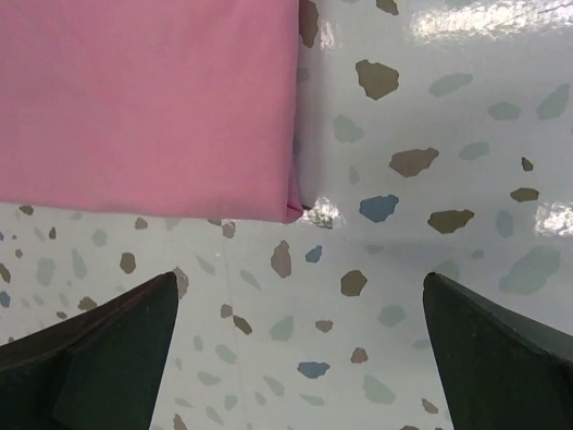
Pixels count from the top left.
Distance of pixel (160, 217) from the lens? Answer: 0.236 m from the camera.
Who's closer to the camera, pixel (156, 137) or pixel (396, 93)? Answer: Pixel (396, 93) is closer to the camera.
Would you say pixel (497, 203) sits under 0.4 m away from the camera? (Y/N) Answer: Y.
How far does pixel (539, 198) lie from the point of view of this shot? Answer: About 0.169 m.
